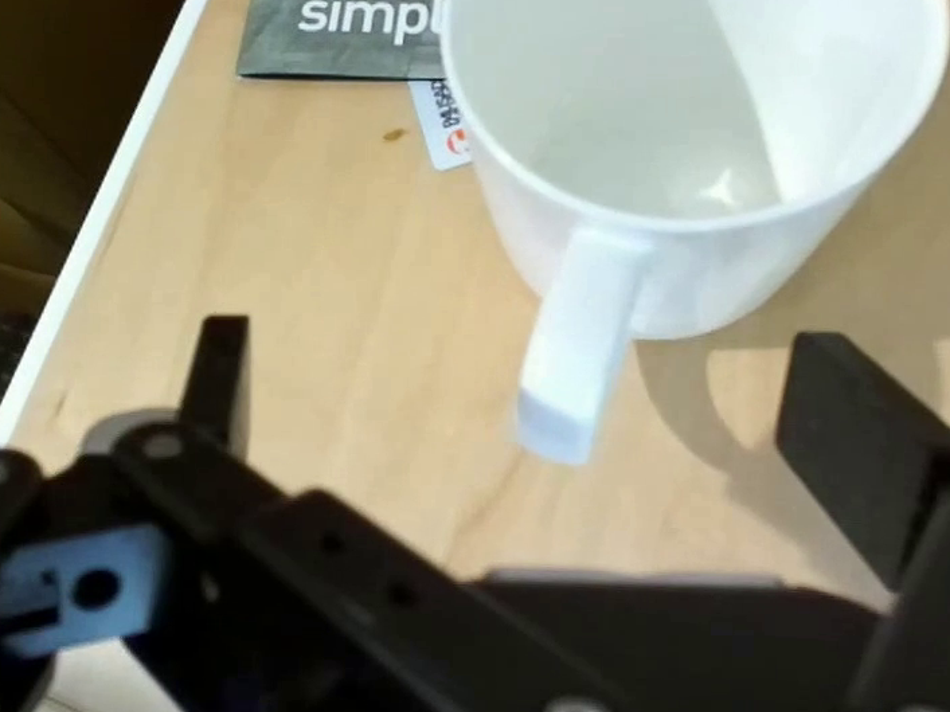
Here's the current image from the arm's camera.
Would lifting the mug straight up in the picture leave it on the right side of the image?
yes
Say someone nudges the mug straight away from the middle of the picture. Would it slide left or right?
right
